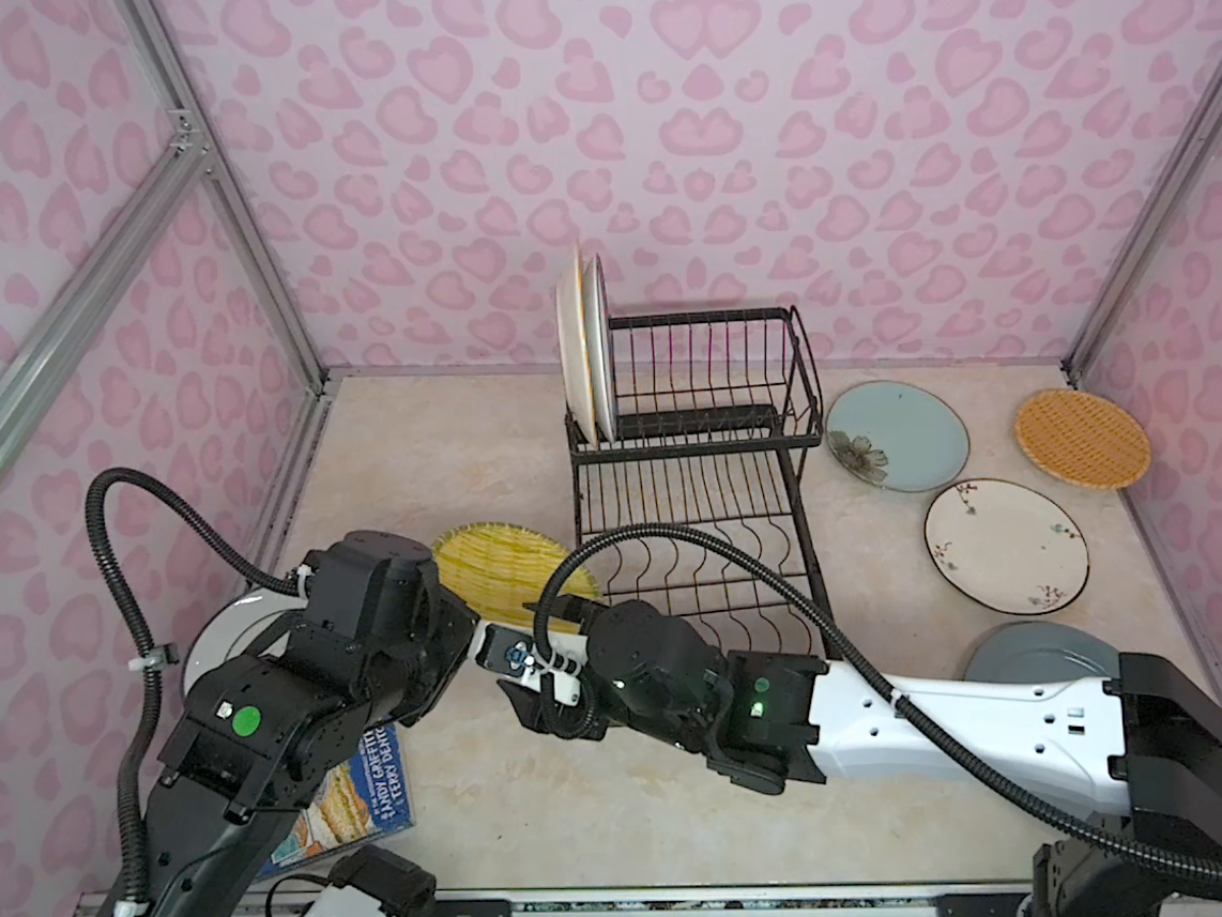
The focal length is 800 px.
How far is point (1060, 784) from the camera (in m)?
0.45
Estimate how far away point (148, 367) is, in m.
0.89
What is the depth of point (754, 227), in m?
1.08
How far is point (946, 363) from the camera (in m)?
1.26
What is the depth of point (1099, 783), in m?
0.43
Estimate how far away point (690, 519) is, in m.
1.02
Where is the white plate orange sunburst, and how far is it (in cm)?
(606, 390), 92.7 cm
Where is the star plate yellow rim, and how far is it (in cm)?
(571, 304), 72.5 cm
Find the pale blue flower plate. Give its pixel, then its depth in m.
(901, 437), 1.132 m
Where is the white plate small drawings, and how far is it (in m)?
(1001, 544), 1.024 m
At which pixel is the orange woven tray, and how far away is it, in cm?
(1085, 440), 112.7 cm
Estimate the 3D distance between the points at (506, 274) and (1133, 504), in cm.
93.5
